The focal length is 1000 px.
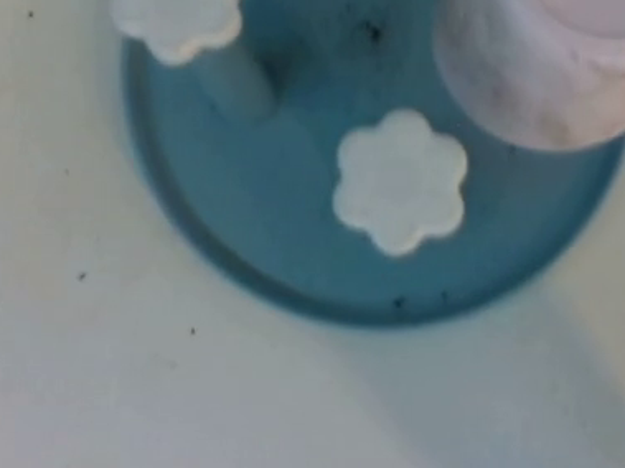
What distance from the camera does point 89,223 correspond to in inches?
15.51

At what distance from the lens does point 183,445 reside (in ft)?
1.266

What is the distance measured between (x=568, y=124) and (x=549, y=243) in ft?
0.372

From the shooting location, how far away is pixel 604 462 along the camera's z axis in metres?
0.372

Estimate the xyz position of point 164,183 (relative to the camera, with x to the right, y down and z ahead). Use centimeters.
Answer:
(-5.7, -1.9, 39.0)

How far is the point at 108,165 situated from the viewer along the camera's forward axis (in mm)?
395

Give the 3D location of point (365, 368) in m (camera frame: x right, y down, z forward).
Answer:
(0.020, 0.051, 0.382)

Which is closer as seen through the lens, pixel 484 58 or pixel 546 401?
pixel 484 58

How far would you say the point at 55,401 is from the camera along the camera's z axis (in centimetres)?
39.1

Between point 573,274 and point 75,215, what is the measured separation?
19.3 cm

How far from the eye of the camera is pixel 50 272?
39.4 cm

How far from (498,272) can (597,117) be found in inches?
4.91

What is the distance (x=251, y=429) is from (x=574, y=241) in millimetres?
142

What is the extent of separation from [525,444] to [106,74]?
215 millimetres

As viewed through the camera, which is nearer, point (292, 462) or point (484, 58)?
point (484, 58)

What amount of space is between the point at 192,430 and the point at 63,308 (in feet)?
0.223

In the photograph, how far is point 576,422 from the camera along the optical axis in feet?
1.226

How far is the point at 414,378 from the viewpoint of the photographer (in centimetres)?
38.0

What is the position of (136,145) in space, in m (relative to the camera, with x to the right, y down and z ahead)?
(-0.068, -0.034, 0.393)

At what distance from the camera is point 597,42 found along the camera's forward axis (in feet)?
0.763
